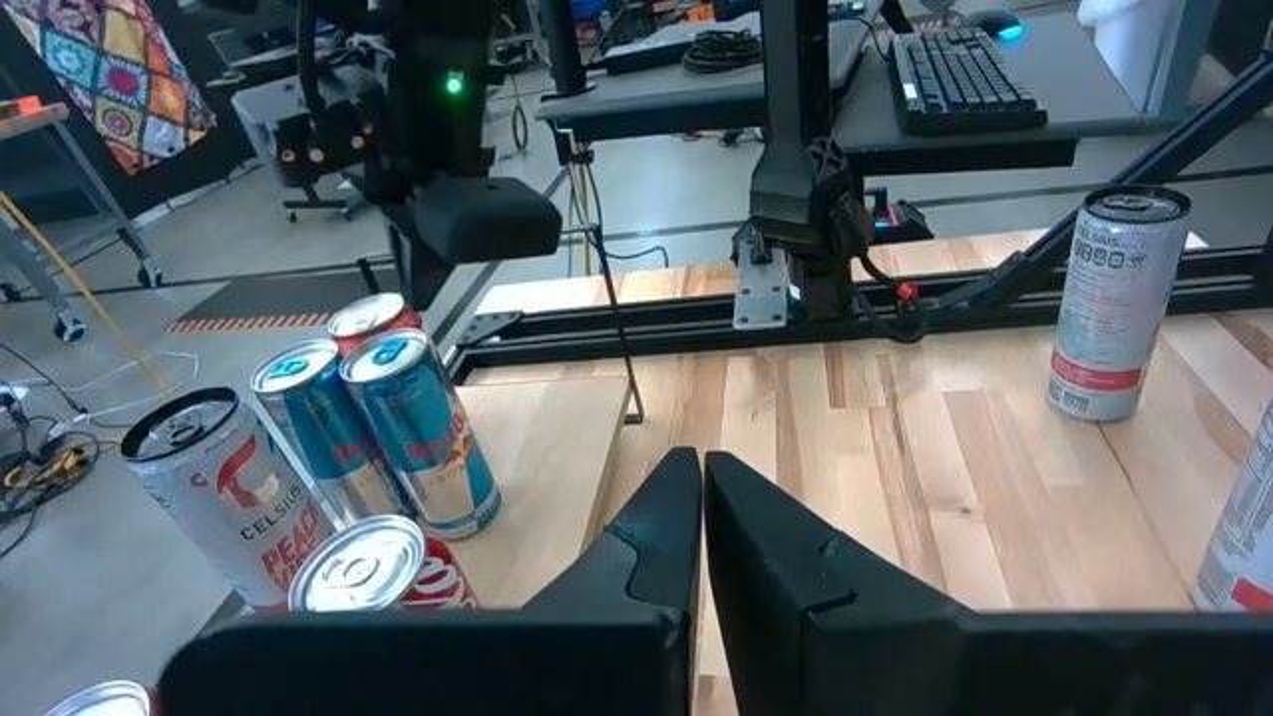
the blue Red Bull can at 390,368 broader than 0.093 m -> No
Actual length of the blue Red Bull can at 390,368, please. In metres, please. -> Around 0.141 m
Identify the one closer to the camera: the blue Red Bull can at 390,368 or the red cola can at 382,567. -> The red cola can
